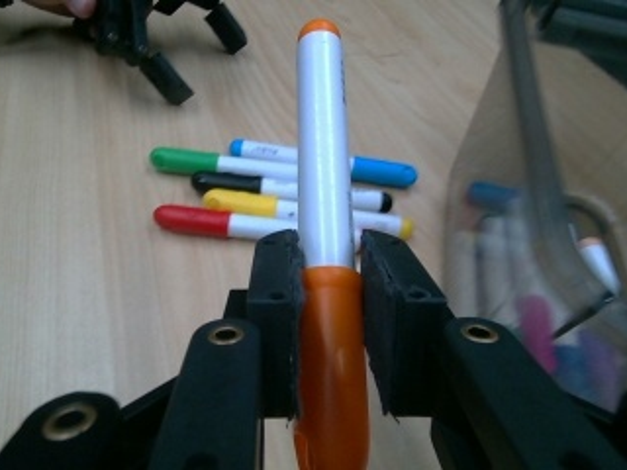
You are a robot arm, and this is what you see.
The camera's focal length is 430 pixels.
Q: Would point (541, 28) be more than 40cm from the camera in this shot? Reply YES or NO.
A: NO
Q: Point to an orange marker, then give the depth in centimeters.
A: (324, 185), 13cm
